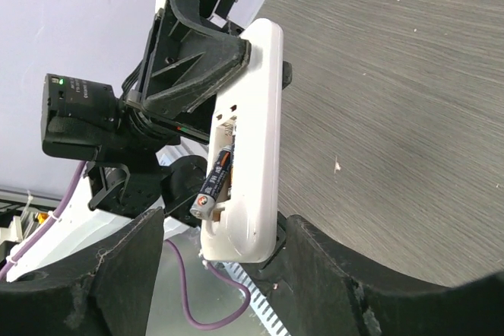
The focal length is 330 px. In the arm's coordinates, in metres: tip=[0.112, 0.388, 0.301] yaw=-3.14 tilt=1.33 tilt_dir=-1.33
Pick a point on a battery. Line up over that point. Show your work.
Battery: at (204, 203)
Going straight down, the gripper lands at: (231, 222)
Gap right in the image ≈ -0.015 m
Gap up in the image ≈ 0.011 m
Image right, in the arm's axes = (cos(yaw), sin(yaw)) = (cos(-3.14), sin(-3.14)) = (-1.000, -0.002)
Image up, in the arm's axes = (-sin(yaw), cos(yaw)) = (0.002, -1.000)
Move = gap right × image right + gap up × image up = -0.015 × (-1.000, -0.002) + 0.011 × (0.002, -1.000) = (0.015, -0.011) m
New position = tip + move = (0.112, 0.388) + (0.015, -0.011) = (0.127, 0.377) m
Distance to move = √(0.015² + (-0.011)²) = 0.019 m
Lined up already (within 0.02 m)? 0.019 < 0.02, so yes
